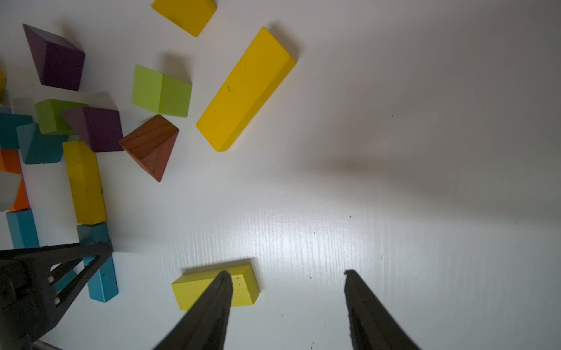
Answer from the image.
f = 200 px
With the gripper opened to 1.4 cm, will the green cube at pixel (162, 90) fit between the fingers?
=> no
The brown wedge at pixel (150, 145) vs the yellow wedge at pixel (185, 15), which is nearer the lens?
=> yellow wedge
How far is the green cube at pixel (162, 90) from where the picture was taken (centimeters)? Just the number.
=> 15.5
